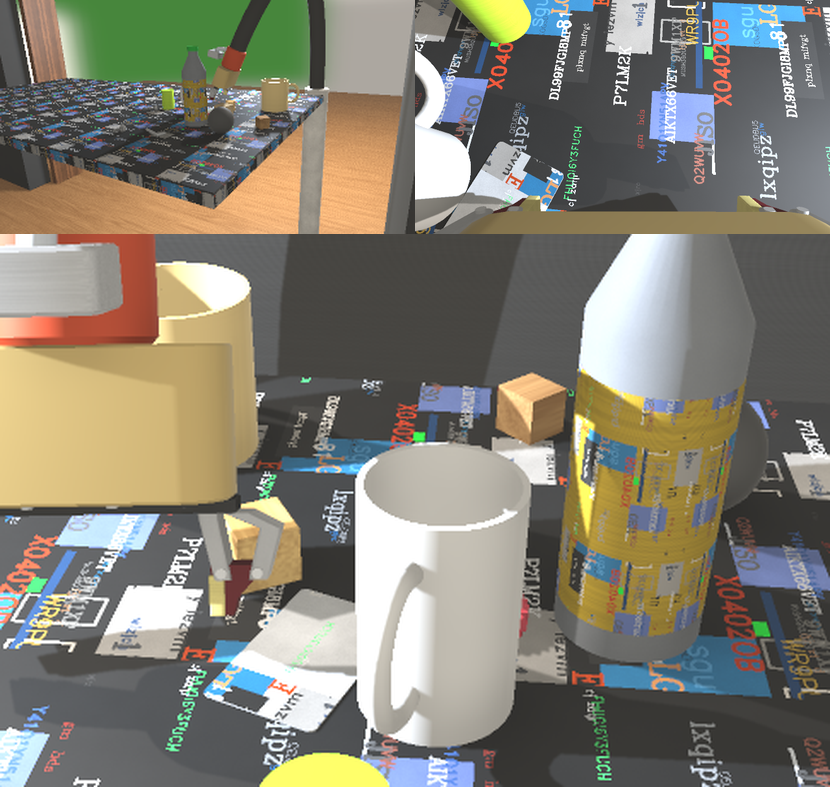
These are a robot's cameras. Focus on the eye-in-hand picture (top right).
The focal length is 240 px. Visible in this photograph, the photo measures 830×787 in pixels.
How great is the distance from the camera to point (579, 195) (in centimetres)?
15.6

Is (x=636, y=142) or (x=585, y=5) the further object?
(x=585, y=5)

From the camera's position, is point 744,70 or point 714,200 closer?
point 714,200

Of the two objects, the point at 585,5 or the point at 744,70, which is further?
the point at 585,5

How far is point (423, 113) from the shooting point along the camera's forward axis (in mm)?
146

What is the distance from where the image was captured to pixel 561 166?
6.39 inches

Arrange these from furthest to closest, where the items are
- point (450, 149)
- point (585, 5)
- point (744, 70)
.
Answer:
point (585, 5) → point (744, 70) → point (450, 149)

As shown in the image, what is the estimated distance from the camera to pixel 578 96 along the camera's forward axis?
0.18 metres

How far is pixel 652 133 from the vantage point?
167 mm

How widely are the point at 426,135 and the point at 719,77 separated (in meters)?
0.20

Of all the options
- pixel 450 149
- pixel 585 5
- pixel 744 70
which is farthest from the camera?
pixel 585 5

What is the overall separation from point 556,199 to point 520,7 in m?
0.14

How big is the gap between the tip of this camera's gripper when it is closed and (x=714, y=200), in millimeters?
57

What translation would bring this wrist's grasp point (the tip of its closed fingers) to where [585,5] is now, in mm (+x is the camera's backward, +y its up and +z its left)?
(-74, 143, 39)

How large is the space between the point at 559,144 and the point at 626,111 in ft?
0.17

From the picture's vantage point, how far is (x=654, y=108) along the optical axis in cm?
17.2

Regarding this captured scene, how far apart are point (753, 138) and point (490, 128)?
18.6cm

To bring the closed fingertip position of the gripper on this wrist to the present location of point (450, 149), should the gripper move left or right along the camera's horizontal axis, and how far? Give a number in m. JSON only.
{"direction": "left", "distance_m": 0.118}

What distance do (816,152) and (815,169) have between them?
1.2 cm

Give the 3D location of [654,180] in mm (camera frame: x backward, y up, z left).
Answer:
(-157, -42, -21)

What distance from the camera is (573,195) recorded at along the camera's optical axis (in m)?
0.16

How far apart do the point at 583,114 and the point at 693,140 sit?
0.08m

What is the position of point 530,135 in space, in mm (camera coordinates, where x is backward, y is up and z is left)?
(-170, -13, 66)

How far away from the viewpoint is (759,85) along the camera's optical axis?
17.4cm

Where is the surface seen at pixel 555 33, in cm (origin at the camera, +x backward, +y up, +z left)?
(-19.5, 6.9, 5.5)

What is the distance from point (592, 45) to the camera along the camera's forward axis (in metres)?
0.19
